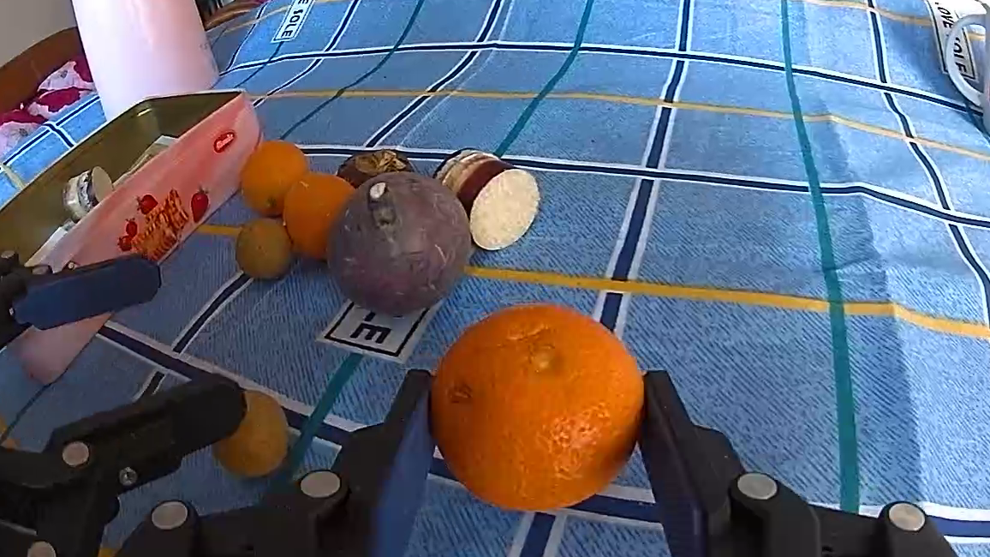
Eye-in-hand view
**Give the pixel coordinates of the large orange.**
[539, 408]

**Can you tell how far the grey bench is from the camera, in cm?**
I can't tell, because I don't see any grey bench.

**Find a cut half fruit and give the pixel.**
[497, 196]

